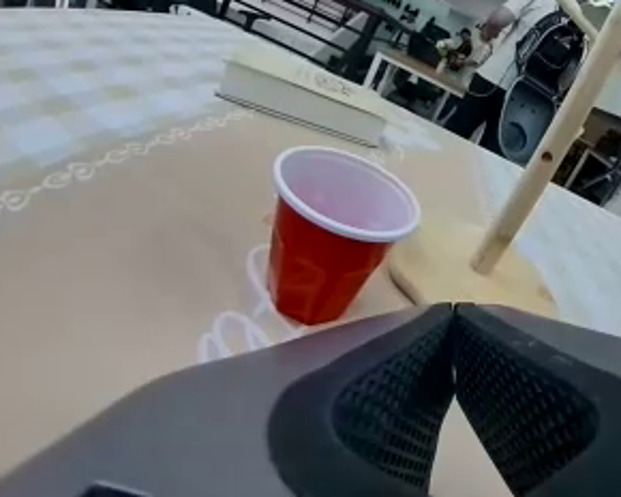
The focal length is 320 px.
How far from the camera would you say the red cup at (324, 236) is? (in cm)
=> 14.5
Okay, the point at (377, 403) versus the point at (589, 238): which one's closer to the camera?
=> point at (377, 403)
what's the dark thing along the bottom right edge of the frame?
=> It's the gripper, with its two dark textured fingers.
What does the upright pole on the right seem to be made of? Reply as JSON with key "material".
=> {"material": "wood"}
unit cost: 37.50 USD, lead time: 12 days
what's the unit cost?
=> 37.50 USD
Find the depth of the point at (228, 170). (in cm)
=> 29.1
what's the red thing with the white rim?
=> a plastic cup
